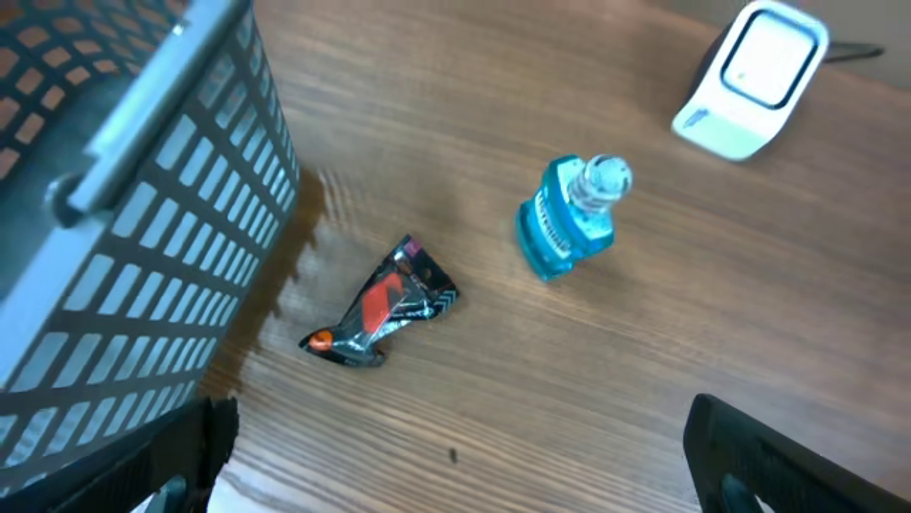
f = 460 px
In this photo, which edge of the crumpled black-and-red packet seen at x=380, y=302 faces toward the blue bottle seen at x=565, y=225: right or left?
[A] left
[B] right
[B] right
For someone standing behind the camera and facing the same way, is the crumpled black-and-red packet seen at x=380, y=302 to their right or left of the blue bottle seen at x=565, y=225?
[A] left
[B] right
[A] left
